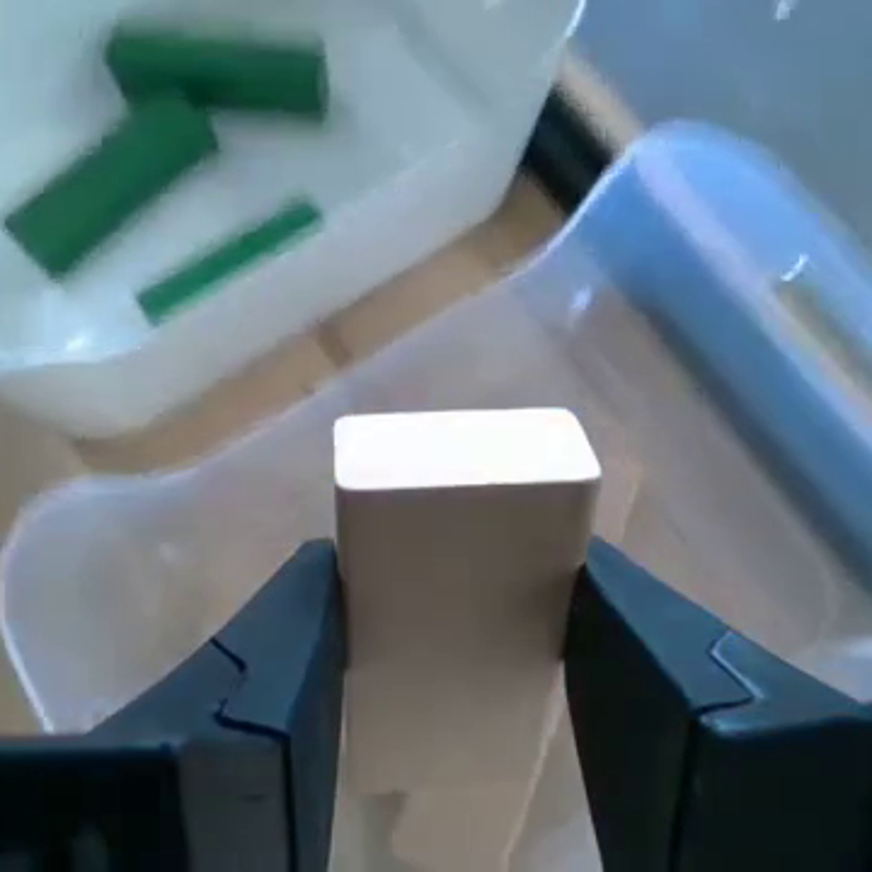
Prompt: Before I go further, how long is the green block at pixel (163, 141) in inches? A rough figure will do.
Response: 3

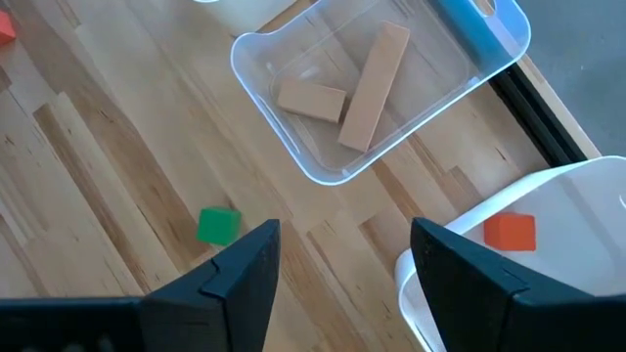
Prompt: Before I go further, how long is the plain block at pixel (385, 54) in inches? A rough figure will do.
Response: 5

